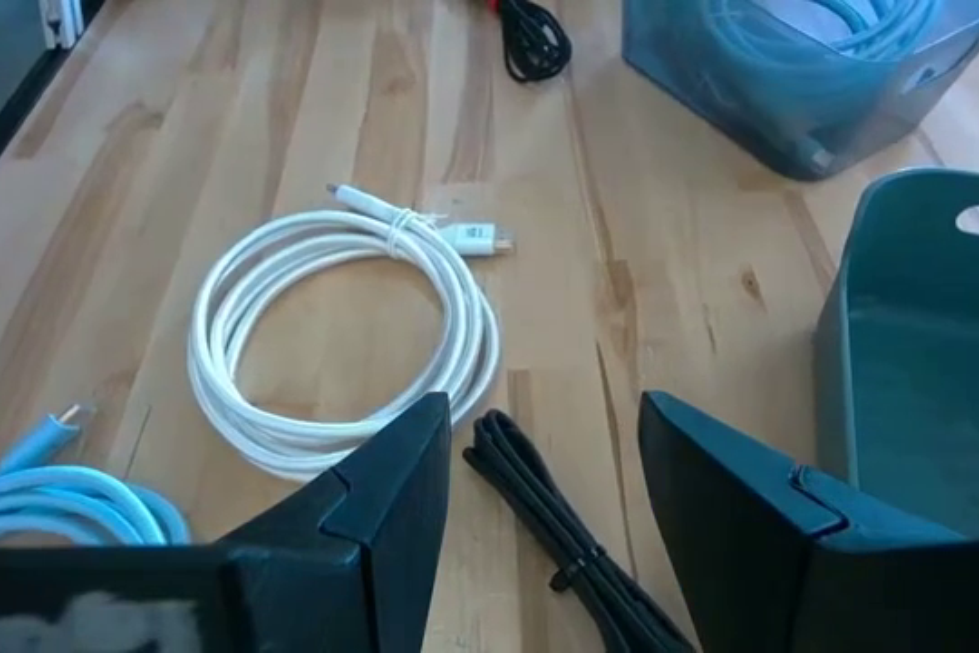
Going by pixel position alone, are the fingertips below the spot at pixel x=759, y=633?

Nope.

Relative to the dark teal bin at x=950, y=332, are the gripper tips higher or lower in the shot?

Lower.

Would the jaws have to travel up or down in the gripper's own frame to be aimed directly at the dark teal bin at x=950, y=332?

Down.

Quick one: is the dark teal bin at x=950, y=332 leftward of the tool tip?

Nope.

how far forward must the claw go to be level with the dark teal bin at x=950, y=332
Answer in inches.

Roughly 6.4 in.

